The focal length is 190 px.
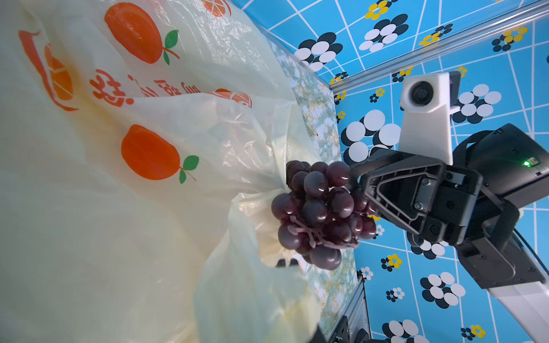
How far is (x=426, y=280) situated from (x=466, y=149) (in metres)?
0.640

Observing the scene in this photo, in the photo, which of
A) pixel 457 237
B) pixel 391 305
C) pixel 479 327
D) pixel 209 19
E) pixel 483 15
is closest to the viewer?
pixel 457 237

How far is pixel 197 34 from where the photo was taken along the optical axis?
0.181 m

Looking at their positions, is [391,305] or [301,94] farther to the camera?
[391,305]

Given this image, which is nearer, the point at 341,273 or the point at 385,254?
the point at 341,273

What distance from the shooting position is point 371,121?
752 millimetres

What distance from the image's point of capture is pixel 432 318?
0.639m

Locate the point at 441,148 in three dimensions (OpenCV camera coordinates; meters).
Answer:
(0.150, -0.009, 0.187)

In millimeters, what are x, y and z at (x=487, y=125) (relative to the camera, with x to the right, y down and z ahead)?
(596, -91, 571)

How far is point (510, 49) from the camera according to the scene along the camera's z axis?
0.541 meters

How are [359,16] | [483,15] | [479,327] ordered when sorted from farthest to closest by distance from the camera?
[479,327]
[483,15]
[359,16]

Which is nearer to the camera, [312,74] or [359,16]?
[359,16]

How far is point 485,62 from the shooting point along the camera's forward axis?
0.571 meters

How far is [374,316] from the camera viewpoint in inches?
28.98

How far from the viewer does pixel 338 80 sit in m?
0.780

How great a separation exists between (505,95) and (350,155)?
467 millimetres

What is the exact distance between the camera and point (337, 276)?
0.583 metres

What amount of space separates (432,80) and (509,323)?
796mm

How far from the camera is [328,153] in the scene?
66.1 cm

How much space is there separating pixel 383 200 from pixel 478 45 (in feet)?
2.430

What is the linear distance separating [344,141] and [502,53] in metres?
0.505

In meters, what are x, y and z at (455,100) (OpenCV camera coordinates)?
(0.162, -0.052, 0.186)

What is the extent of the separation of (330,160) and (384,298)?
53.1 cm
